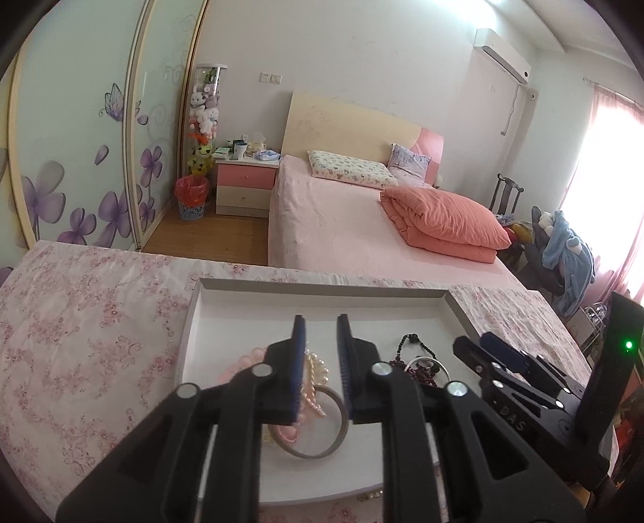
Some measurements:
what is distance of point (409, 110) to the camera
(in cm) Roughly 184.0 cm.
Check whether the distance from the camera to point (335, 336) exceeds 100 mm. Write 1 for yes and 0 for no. 1
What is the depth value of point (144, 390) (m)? Looks like 0.152 m.
